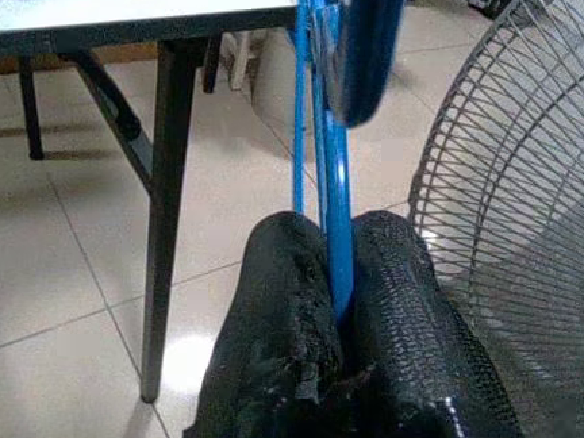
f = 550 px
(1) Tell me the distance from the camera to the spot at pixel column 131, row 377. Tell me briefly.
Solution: Somewhere near 35.4 in.
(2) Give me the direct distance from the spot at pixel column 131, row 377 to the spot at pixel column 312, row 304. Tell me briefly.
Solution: Around 35.7 in.
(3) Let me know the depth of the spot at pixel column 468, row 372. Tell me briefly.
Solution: 2.4 in or so.
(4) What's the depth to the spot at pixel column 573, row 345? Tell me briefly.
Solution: Approximately 12.4 in.
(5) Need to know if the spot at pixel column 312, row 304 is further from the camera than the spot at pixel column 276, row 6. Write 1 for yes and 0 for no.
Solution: 0
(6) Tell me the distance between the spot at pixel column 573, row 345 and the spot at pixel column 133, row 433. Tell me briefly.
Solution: About 28.4 in apart.
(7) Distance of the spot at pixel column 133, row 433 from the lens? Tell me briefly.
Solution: Roughly 33.5 in.
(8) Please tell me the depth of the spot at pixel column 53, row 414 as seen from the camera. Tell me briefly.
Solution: Depth: 33.1 in.
